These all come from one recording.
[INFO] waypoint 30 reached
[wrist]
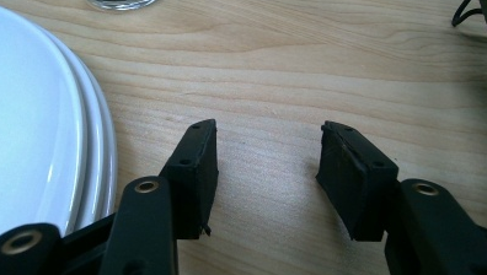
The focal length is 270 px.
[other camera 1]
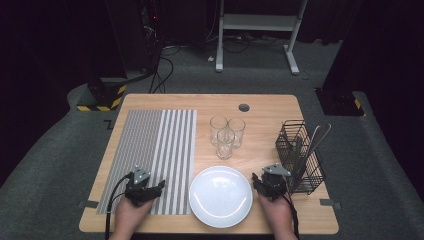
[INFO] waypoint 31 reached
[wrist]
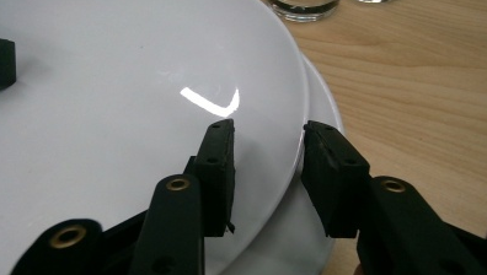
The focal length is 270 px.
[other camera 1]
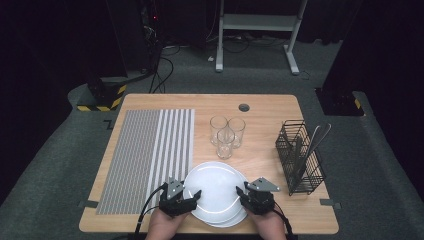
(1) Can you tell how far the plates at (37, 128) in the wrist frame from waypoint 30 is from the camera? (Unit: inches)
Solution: approximately 4.2 inches
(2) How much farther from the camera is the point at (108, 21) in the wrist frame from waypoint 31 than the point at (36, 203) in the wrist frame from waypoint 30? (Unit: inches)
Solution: 2.7 inches
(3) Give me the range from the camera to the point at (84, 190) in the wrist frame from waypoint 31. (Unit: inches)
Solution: approximately 4.4 inches
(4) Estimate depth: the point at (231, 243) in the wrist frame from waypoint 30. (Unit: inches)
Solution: approximately 3.8 inches
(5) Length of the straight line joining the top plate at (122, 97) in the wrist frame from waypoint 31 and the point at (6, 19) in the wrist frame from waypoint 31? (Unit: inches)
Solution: approximately 3.5 inches
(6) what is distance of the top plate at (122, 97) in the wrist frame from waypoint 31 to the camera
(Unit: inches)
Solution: approximately 5.9 inches
